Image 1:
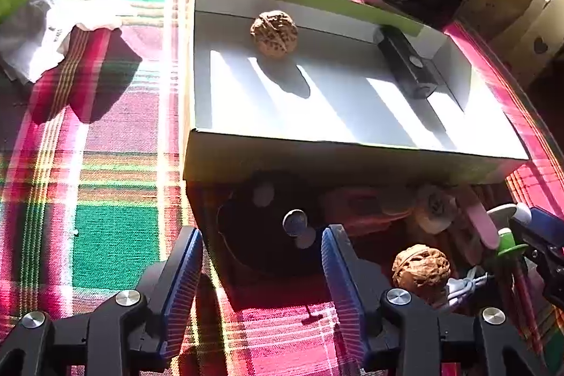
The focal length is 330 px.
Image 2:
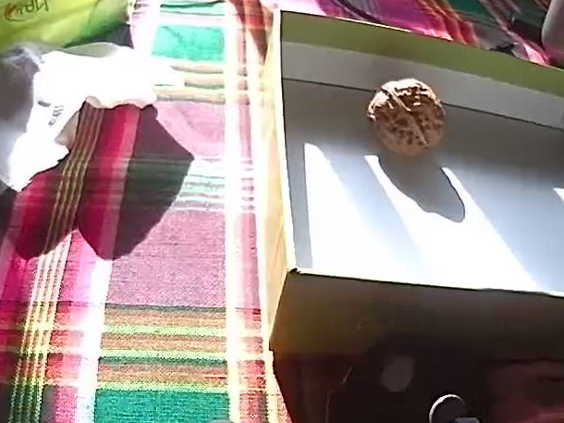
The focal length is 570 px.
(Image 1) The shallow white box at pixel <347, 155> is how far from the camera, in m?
0.143 m
